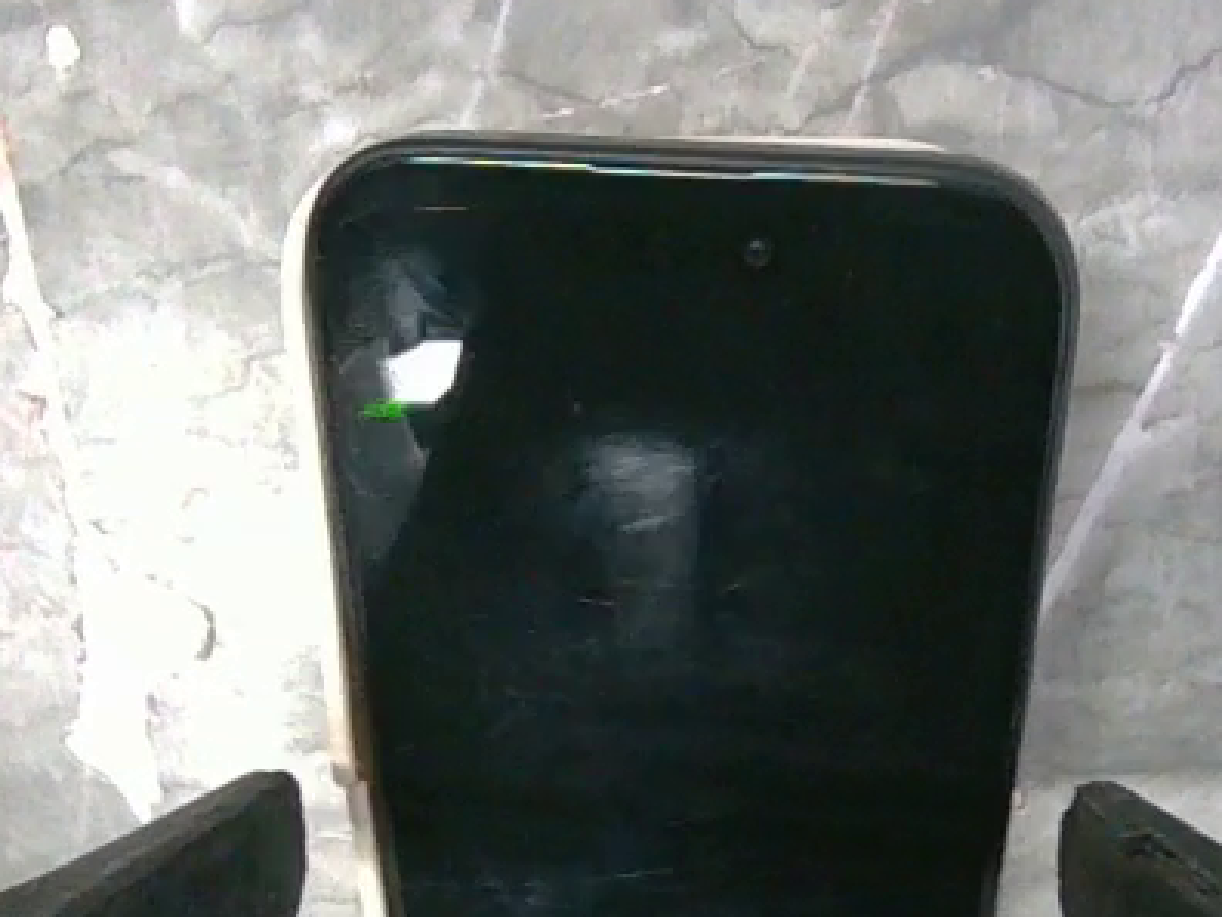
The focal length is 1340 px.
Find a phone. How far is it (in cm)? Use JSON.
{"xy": [686, 359], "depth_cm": 12.5}
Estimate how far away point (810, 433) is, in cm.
12.8
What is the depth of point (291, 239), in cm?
14.1
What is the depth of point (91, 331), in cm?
14.6
